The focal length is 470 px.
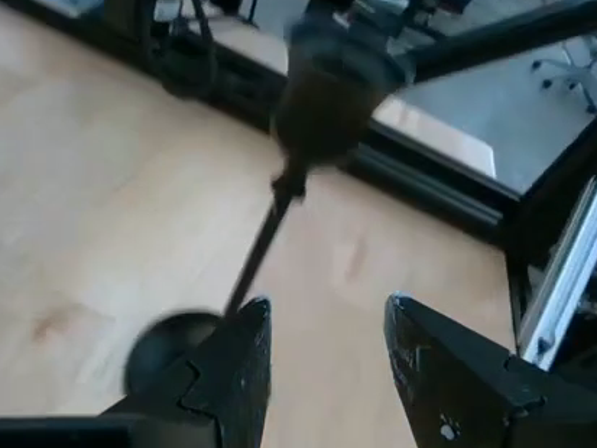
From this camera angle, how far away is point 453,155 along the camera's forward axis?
1.552 feet

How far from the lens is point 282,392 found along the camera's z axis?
23.0cm

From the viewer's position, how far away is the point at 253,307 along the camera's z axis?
99 millimetres

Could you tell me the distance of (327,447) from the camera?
0.220 m

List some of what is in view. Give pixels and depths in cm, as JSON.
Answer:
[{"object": "cup", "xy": [328, 74], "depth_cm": 10.7}]

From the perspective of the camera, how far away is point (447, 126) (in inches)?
20.36

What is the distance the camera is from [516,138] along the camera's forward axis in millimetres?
2778

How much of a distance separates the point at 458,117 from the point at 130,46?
2575 millimetres

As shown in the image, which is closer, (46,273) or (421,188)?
(46,273)

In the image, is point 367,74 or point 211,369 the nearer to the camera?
point 211,369

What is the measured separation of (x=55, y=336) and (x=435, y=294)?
236 mm

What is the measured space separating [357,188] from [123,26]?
0.224 meters

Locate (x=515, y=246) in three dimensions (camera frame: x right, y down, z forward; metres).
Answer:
(0.177, 0.018, 0.388)

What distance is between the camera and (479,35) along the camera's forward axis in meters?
0.307

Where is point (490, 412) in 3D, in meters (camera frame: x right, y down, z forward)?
(0.026, 0.025, 0.063)

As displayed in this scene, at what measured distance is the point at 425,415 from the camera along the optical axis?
3.33 inches

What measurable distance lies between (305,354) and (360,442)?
0.051 m

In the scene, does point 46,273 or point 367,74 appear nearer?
point 367,74
